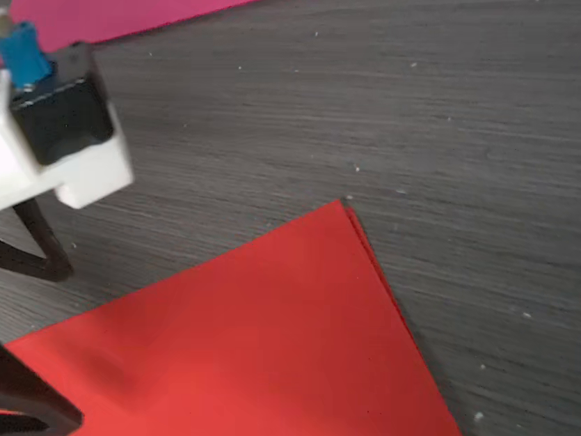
Estimate the distance between the camera and the surface at (488, 330). about 225mm
What's the spatial distance between the surface at (63, 64) and the surface at (375, 317)? about 166mm
Let me know the depth of the surface at (515, 141). about 248mm
The surface at (81, 78) or the surface at (355, 104): which one is nearer the camera? the surface at (81, 78)
